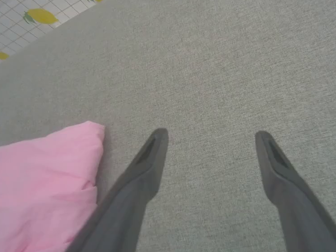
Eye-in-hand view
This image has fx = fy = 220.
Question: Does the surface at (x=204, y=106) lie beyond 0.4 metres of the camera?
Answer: no

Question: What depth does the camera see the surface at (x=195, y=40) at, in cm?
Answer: ~22.8 centimetres

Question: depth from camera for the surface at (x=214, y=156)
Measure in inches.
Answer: ~7.0 inches

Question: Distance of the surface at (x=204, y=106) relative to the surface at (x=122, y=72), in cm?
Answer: ~11.8 centimetres

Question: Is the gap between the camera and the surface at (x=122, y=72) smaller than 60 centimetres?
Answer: yes

